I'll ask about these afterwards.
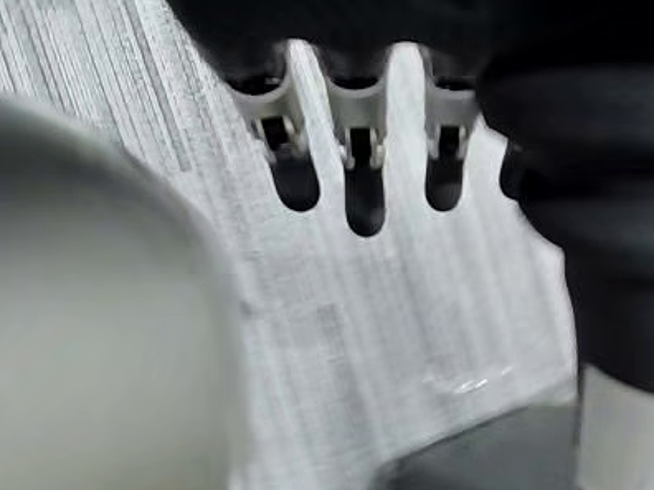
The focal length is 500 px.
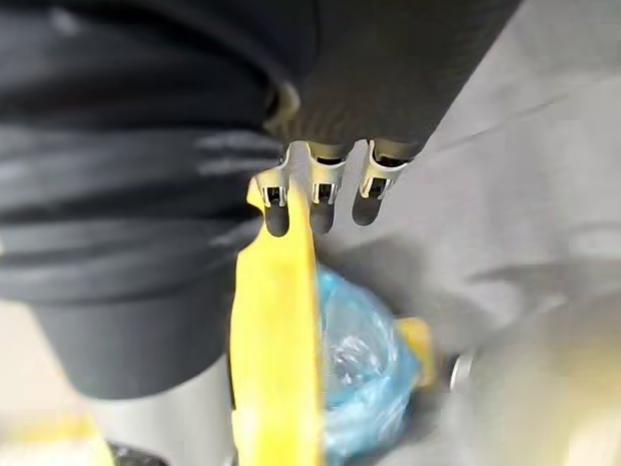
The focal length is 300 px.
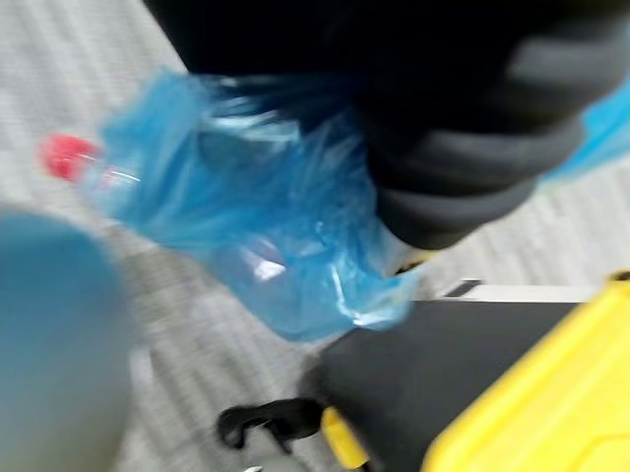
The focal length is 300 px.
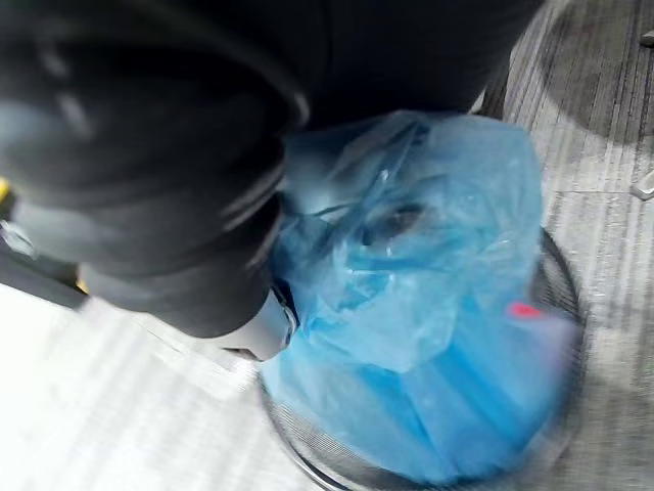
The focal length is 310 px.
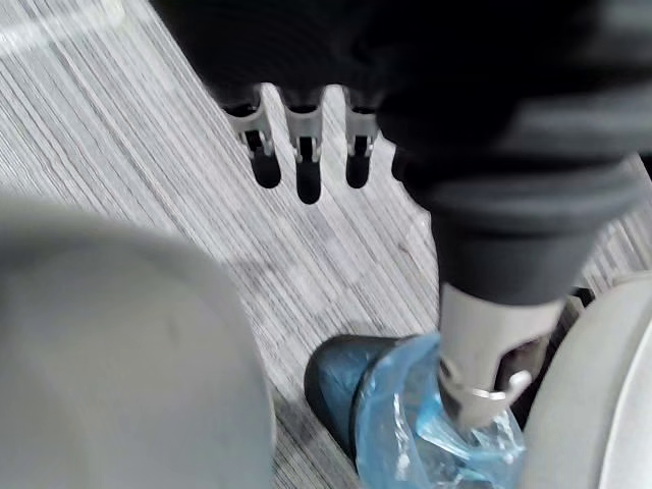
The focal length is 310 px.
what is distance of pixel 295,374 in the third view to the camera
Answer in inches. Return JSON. {"result_in": 21.7}
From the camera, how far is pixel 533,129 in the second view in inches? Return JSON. {"result_in": 21.8}
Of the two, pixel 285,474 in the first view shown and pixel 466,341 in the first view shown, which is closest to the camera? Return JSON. {"result": "pixel 285,474 in the first view shown"}
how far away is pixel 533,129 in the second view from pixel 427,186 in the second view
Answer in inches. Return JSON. {"result_in": 7.8}
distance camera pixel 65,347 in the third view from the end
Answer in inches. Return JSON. {"result_in": 5.9}
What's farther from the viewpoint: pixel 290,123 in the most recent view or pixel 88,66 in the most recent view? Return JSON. {"result": "pixel 88,66 in the most recent view"}
